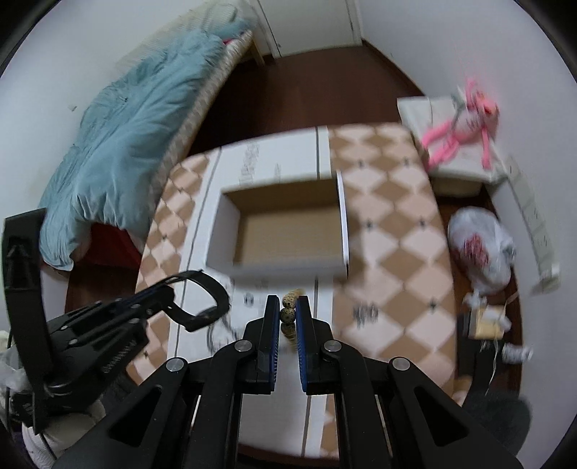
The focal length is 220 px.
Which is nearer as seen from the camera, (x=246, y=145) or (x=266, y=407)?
(x=266, y=407)

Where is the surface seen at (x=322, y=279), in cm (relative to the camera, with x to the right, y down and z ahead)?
(4.9, 4.7, 29.7)

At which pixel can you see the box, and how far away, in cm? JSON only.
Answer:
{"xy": [285, 235], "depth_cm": 33.7}

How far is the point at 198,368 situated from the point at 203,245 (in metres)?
0.334

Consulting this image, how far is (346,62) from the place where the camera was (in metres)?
1.338

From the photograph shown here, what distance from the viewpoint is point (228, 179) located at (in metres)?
0.426

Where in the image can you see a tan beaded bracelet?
(289, 313)

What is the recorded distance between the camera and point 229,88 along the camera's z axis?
1587mm

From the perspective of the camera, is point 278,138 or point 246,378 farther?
point 278,138

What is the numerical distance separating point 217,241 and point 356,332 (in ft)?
0.736

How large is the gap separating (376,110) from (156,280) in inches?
50.99

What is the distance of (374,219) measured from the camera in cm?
30.9

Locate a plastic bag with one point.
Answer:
(483, 249)

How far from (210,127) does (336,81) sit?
95.7cm

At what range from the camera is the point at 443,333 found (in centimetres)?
21.9

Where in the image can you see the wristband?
(206, 303)

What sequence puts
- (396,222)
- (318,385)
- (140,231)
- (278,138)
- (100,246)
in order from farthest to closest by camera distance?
1. (100,246)
2. (140,231)
3. (278,138)
4. (396,222)
5. (318,385)

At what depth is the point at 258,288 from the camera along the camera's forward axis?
0.318 meters

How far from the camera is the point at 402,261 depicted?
274 mm

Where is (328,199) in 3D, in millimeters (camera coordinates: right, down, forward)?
(62, -68, 323)

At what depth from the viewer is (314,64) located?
1425mm
